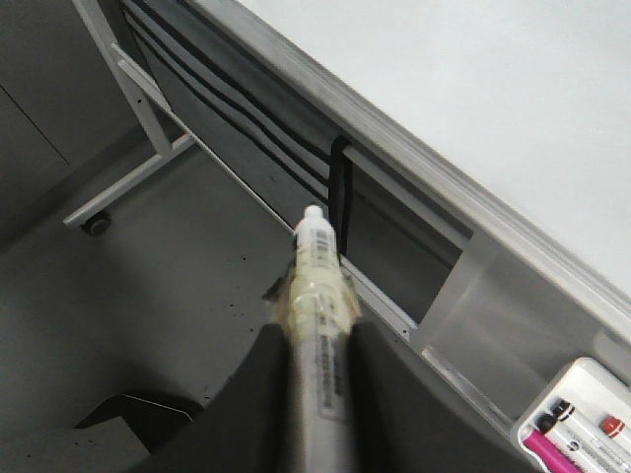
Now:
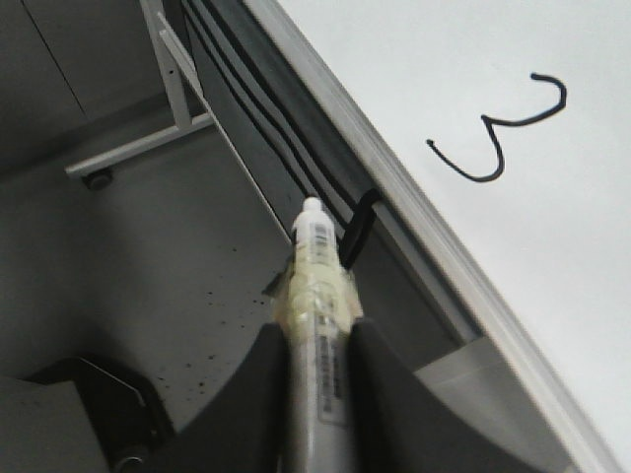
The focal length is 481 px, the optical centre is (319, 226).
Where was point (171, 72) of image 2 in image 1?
[139, 101]
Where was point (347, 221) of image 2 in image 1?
[326, 177]
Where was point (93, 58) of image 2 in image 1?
[62, 108]
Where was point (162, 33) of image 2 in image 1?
[120, 63]
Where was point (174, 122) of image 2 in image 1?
[155, 151]
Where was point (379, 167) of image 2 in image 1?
[328, 96]
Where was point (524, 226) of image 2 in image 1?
[469, 103]
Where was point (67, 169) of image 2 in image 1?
[65, 221]
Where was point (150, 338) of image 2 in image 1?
[185, 361]
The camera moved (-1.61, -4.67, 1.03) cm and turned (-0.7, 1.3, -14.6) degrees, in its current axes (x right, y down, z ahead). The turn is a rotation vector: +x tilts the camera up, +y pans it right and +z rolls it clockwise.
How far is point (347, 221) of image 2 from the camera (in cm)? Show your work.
Same point in image 1: (326, 177)
Lens distortion: small
Corrected for the turn = (326, 177) rotated by (0.7, -1.3, 14.6) degrees = (328, 173)
Disparity in y = 173 - 221 = -48 px
Pixels from centre = 173 - 226 = -53 px
Depth = (focal length · move down - pixels from centre · move ahead) / disparity = (481 · (-4.67) - (-53) · 1.03) / (-48) = (-2246.27 - (-54.59)) / (-48) = -2191.68 / (-48) = 45.7 cm
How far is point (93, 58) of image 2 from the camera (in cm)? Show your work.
Same point in image 1: (62, 108)
Lens distortion: small
Corrected for the turn = (62, 108) rotated by (0.7, -1.3, 14.6) degrees = (86, 37)
Disparity in y = 37 - 58 = -21 px
Pixels from centre = 37 - 226 = -189 px
Depth = (focal length · move down - pixels from centre · move ahead) / disparity = (481 · (-4.67) - (-189) · 1.03) / (-21) = (-2246.27 - (-194.67)) / (-21) = -2051.6 / (-21) = 97.7 cm
